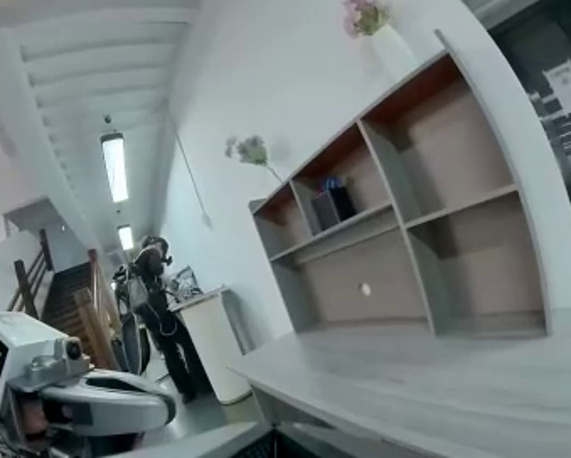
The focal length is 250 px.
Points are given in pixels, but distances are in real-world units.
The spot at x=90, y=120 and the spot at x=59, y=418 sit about 1.99 metres from each other.
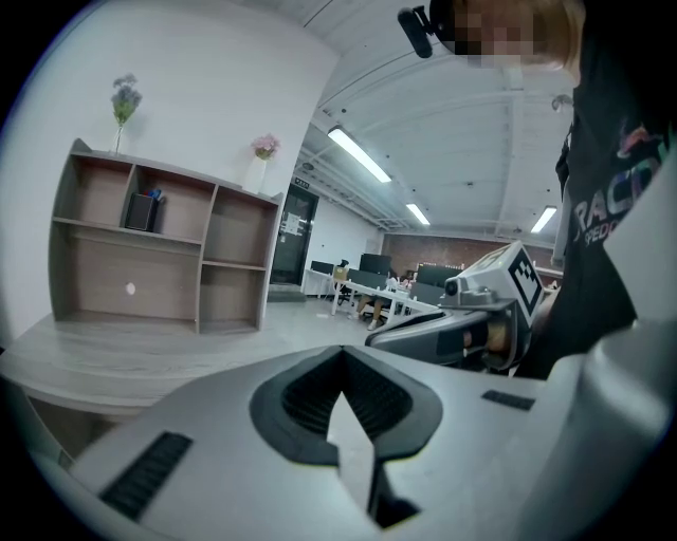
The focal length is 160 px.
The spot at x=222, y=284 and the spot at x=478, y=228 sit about 4.33 metres from each other.
